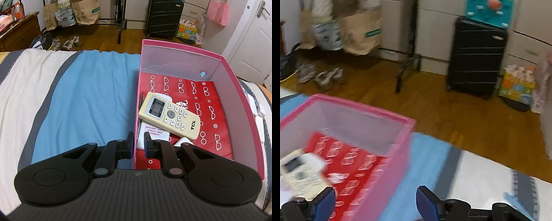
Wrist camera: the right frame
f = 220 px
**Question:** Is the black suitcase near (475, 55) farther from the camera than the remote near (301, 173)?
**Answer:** yes

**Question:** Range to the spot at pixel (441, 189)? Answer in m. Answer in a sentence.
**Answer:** I'd estimate 0.37 metres.

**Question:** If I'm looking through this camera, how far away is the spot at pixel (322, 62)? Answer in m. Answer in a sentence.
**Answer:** The depth is 1.74 metres.

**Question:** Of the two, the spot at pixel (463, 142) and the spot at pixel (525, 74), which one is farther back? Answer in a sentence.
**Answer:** The spot at pixel (525, 74) lies farther out.

